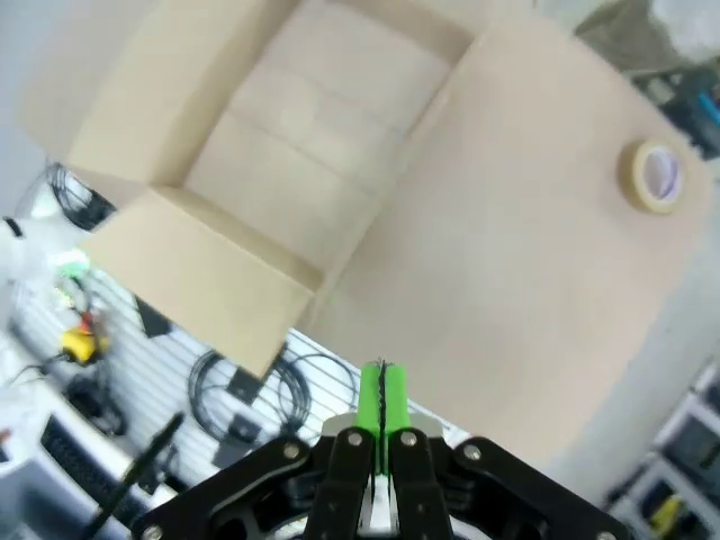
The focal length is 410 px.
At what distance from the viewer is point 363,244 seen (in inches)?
21.41

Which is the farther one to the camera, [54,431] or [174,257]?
[54,431]

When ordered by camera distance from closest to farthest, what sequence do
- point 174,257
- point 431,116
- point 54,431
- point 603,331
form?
point 174,257, point 431,116, point 603,331, point 54,431

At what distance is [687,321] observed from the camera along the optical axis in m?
1.487

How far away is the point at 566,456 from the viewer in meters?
1.630

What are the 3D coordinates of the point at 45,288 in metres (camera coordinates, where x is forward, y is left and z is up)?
(0.635, 0.624, -0.019)

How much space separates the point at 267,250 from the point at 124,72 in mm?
272

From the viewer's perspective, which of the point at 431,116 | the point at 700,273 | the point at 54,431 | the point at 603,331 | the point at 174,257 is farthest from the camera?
the point at 700,273

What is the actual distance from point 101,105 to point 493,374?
602mm

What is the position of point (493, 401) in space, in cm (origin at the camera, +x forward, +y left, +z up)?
(57.4, -19.9, -18.3)

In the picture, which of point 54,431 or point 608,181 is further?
point 54,431

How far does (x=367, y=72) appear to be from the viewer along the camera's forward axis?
50.4cm

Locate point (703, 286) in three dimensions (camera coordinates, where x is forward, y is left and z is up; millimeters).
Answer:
(1453, -1638, -34)

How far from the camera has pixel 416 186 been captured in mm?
528

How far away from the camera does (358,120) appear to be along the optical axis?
1.695 feet

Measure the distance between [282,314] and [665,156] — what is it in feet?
1.912

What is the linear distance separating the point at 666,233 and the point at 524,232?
260 mm

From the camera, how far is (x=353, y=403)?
745 millimetres

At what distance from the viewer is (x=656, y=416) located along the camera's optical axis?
1.576 meters

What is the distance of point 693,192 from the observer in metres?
0.503

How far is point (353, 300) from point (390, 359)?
0.099 m

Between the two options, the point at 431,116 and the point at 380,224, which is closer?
the point at 431,116

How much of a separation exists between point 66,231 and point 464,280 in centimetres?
73.6
